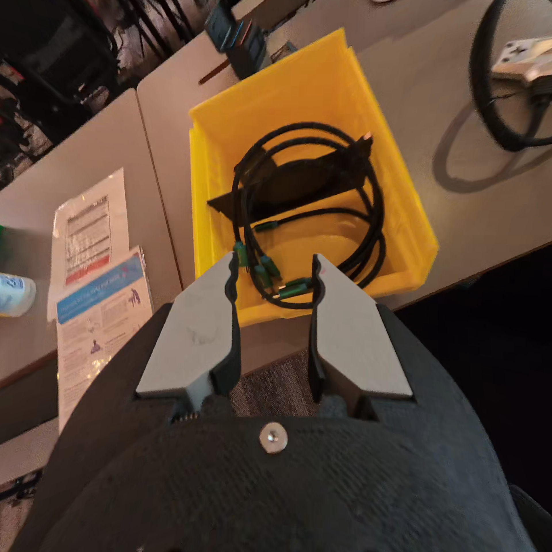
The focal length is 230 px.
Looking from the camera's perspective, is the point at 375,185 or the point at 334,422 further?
the point at 375,185

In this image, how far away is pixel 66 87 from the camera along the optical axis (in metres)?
1.569

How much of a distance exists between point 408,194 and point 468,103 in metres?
0.229

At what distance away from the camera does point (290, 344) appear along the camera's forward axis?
11.36 inches

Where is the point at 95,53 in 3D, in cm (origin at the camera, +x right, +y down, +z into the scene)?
(-115.2, -142.0, 148.1)

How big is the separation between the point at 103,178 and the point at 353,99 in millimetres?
549

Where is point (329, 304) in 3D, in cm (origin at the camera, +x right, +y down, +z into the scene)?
(2.1, 1.1, 9.3)

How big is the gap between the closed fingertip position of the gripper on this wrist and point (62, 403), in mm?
478

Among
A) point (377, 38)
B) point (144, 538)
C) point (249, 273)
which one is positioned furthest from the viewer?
point (377, 38)

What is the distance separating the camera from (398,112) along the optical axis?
0.325 m

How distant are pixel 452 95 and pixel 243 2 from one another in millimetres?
546

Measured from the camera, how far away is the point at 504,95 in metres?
0.282

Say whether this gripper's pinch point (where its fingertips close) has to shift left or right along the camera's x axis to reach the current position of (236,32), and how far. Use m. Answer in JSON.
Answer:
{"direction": "left", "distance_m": 0.071}

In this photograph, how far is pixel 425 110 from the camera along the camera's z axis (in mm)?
312

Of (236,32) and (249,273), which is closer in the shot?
(249,273)

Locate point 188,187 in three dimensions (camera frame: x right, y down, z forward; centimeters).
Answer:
(-16.1, -16.3, 42.6)

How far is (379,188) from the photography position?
9.50 inches

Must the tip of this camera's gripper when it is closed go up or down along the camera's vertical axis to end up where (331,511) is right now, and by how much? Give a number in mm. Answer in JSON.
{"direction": "down", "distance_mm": 56}

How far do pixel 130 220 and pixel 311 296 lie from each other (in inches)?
16.01

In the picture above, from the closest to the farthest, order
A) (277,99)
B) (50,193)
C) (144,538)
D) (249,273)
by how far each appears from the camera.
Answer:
1. (144,538)
2. (249,273)
3. (277,99)
4. (50,193)

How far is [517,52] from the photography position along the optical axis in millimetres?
274

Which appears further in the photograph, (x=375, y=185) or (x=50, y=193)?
(x=50, y=193)

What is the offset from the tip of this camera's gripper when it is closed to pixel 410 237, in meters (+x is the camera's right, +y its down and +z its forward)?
(0.119, -0.019, 0.051)

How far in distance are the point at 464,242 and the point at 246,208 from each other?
0.807 ft

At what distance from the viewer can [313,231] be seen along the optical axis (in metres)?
0.316

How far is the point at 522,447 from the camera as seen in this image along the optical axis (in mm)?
303

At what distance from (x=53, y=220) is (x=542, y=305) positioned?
0.953m
